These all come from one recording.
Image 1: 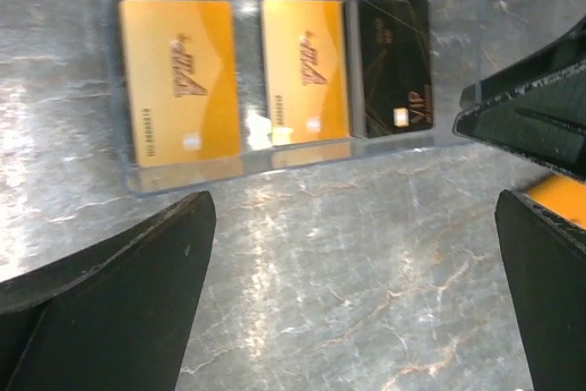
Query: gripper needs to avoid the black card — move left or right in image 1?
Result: Left
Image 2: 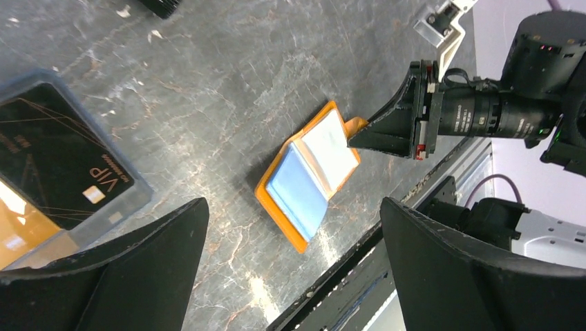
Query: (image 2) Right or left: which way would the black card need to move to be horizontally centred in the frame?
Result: Right
